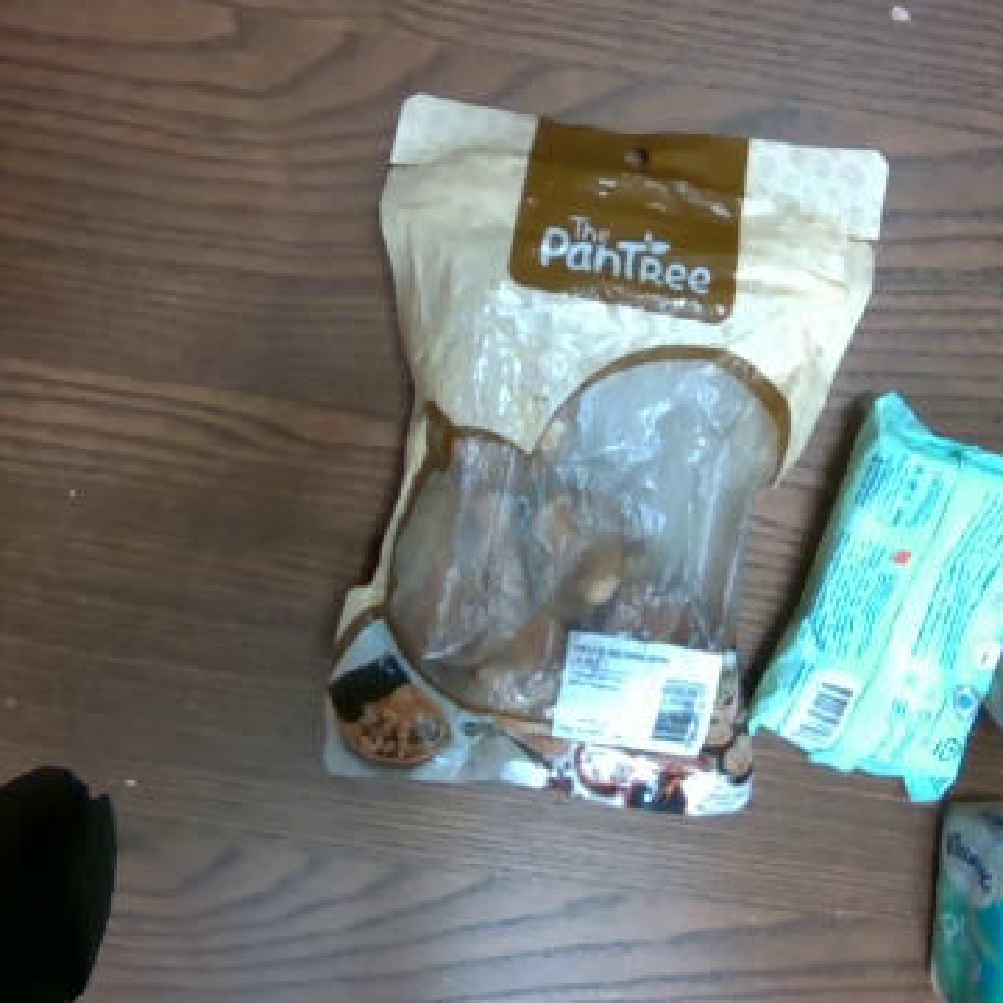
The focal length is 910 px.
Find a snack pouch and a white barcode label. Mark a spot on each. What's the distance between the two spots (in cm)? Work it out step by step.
Snack pouch: pixel (633, 268), depth ≈ 27.5 cm
White barcode label: pixel (639, 686), depth ≈ 28.5 cm
Offset across the image ≈ 12.9 cm
Depth offset = 28.5 - 27.5 = 1.0 cm
Total distance = √(offset across the image² + depth offset²) = √(12.9² + 1.0²) = 12.9 cm
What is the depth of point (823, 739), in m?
0.305
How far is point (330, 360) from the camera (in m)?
0.304
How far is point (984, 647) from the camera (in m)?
0.300
